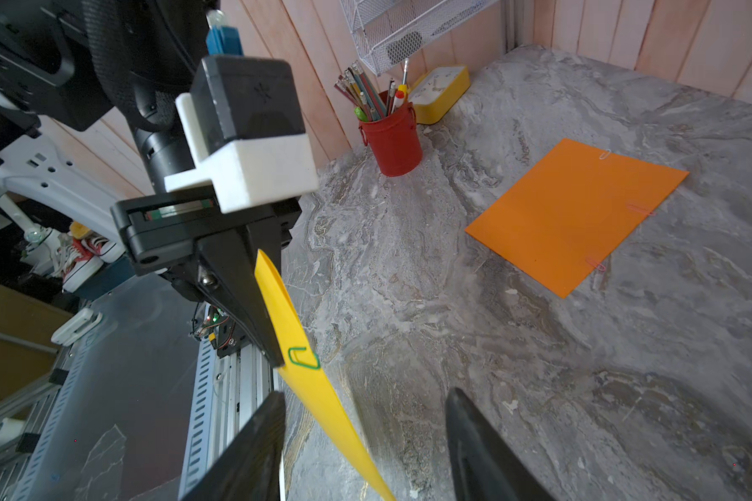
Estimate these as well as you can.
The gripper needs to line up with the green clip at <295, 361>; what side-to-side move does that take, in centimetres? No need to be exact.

For the green clip at <295, 361>: 4 cm to the left.

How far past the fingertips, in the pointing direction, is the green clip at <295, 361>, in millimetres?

About 39 mm.

